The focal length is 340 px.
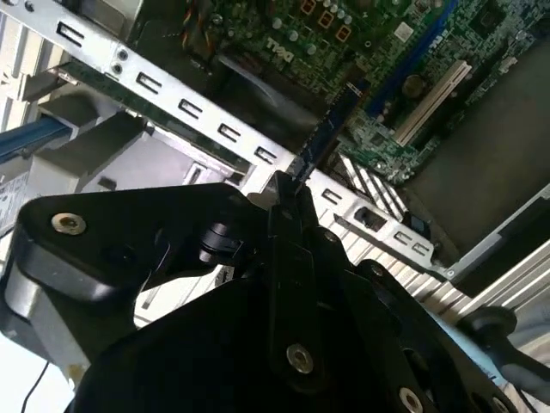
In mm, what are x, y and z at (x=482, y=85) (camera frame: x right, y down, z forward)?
(192, -111, 311)

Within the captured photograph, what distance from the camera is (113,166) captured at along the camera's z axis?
35.6cm

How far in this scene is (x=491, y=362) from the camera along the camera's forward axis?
1.490 ft

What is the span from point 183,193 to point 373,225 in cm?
13.2

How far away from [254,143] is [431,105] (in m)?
0.210

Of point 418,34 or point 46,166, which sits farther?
point 418,34

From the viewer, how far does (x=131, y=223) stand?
8.3cm

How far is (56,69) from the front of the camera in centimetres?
23.6

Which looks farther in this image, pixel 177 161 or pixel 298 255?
pixel 177 161

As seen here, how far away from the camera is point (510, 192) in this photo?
0.803ft

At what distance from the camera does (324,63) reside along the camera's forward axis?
0.303m

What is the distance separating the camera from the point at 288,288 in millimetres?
79

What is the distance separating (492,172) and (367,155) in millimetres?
112

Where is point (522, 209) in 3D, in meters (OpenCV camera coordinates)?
(0.150, 0.002, 0.203)

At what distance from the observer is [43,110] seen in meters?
0.294

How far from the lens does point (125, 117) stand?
32.8cm

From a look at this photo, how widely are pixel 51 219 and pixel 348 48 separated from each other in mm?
288

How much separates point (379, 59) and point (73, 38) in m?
0.244

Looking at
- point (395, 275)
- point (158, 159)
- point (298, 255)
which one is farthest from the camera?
point (395, 275)

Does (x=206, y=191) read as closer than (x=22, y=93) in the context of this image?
Yes

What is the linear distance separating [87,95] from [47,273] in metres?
0.310

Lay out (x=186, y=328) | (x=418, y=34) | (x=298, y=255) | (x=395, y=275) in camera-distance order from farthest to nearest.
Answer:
(x=395, y=275) → (x=418, y=34) → (x=298, y=255) → (x=186, y=328)

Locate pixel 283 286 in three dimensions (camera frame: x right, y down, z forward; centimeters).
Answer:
(0.2, 1.8, 7.9)
